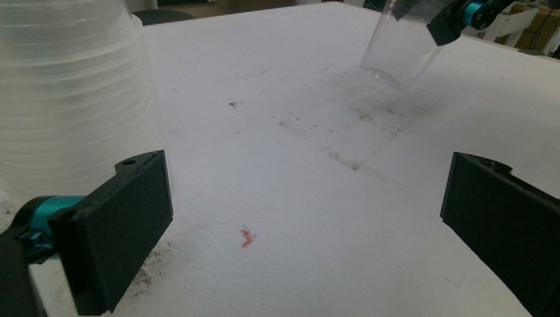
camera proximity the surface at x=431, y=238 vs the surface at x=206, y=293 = The surface at x=206, y=293.
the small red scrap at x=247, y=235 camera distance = 14.9 cm.
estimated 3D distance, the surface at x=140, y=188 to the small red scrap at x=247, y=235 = 8.2 cm.
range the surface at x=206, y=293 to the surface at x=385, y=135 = 18.1 cm.
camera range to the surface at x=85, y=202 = 6.2 cm.
